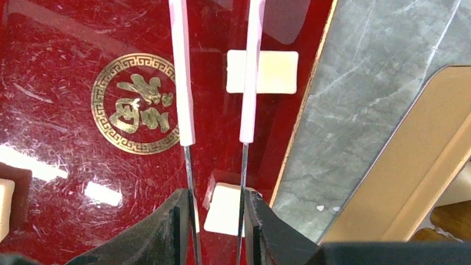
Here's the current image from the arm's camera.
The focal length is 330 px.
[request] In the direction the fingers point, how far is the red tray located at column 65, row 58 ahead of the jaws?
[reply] 69 mm.
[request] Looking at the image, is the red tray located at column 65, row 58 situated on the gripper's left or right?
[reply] Left.
